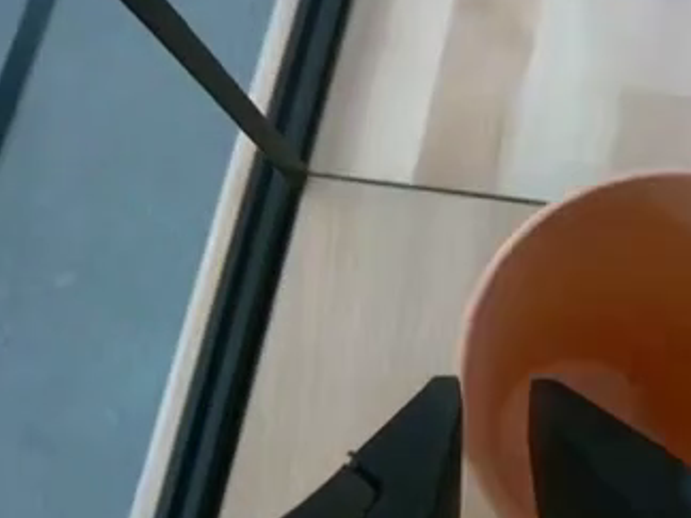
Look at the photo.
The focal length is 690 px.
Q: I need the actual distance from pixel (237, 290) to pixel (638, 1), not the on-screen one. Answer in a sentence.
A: The distance separating pixel (237, 290) and pixel (638, 1) is roughly 22.9 centimeters.
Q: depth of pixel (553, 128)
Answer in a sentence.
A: The distance between the lens and pixel (553, 128) is 30.8 centimeters.
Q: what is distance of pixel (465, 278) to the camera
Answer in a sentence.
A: In camera coordinates, pixel (465, 278) has a depth of 25.4 centimeters.
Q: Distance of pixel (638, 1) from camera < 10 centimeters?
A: no
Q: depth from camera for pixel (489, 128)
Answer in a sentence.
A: The distance from the camera to pixel (489, 128) comes out to 31.8 centimeters.
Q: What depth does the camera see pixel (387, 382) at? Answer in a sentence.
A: The camera is separated from pixel (387, 382) by 25.2 centimeters.
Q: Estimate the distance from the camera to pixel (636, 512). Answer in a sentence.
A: From the viewpoint of this photo, pixel (636, 512) is 6.0 centimeters away.
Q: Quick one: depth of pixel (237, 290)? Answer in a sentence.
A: The estimated depth of pixel (237, 290) from the camera is 31.4 centimeters.
